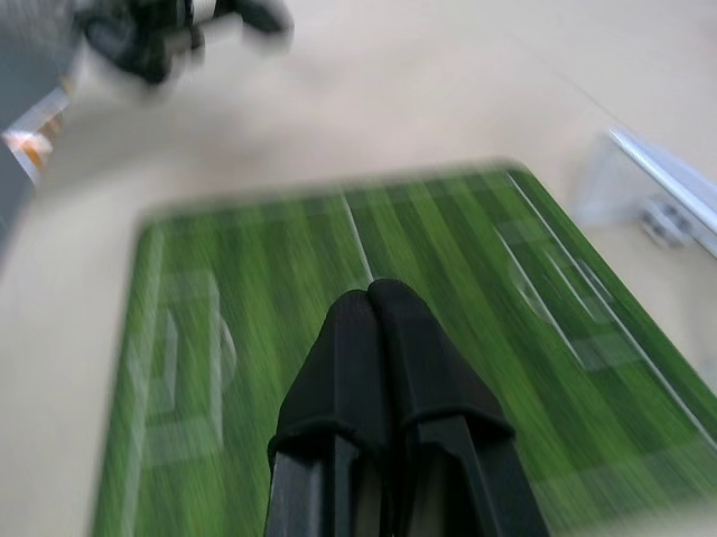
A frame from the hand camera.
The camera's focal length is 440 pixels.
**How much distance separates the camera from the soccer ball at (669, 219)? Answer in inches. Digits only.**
9.8

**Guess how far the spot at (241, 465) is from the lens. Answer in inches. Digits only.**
6.2

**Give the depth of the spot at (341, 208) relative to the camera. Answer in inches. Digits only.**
9.9

